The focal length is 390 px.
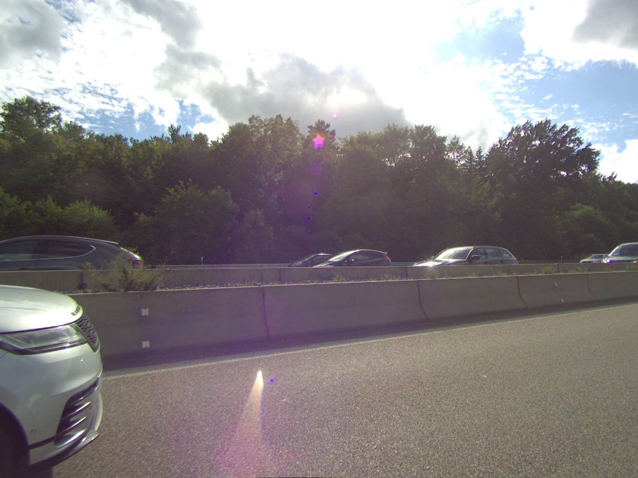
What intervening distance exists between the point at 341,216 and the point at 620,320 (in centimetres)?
4464

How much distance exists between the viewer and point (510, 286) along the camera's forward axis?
998 centimetres

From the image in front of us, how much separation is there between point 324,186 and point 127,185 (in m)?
23.1

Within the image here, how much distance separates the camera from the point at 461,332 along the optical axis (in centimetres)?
693

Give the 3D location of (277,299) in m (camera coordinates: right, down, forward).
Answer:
(-0.69, 0.95, 6.40)

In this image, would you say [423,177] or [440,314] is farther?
[423,177]

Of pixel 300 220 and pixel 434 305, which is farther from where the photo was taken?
pixel 300 220

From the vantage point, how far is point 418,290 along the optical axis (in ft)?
27.0

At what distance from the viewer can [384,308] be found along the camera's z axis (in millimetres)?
7613

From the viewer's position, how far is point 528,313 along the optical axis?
8.93 meters

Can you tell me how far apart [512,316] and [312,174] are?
42.8 metres

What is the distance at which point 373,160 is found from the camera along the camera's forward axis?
5312cm

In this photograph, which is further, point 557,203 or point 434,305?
point 557,203

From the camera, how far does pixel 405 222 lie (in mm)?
54750

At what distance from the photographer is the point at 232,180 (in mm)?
47066

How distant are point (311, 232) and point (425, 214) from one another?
25671 mm

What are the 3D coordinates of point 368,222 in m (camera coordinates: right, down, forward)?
(6.30, -2.06, 50.63)

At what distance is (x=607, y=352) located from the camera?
590cm

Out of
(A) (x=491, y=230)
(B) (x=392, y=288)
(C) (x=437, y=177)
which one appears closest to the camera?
(B) (x=392, y=288)

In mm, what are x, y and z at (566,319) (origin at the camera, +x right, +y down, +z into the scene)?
(5073, 1593, 8303)

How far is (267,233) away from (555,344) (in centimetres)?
3225

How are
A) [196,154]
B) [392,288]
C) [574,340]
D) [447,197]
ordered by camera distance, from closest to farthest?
1. [574,340]
2. [392,288]
3. [196,154]
4. [447,197]

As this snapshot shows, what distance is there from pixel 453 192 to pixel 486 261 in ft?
164
